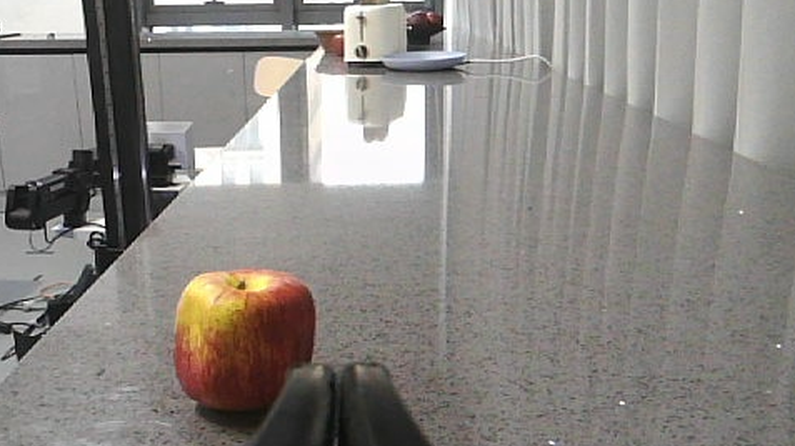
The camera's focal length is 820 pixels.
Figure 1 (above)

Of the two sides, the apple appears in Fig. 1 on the left.
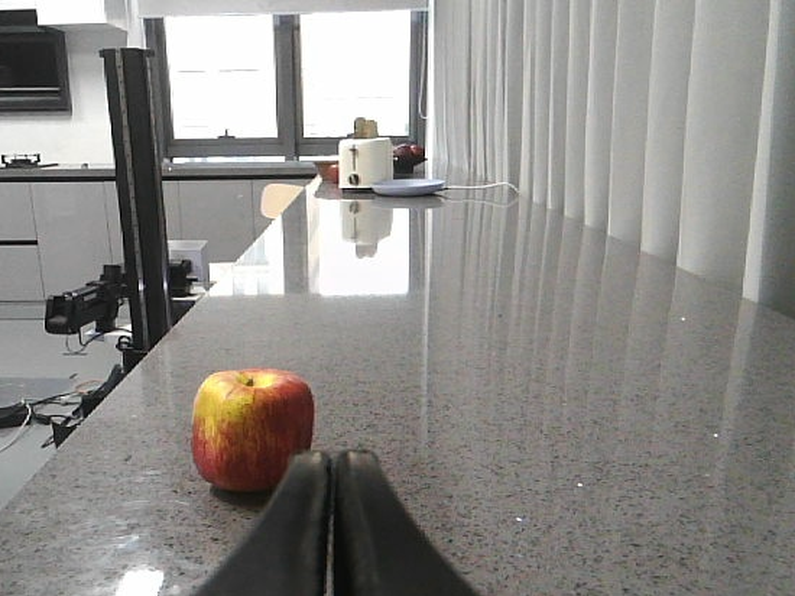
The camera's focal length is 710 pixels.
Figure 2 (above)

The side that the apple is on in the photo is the left.
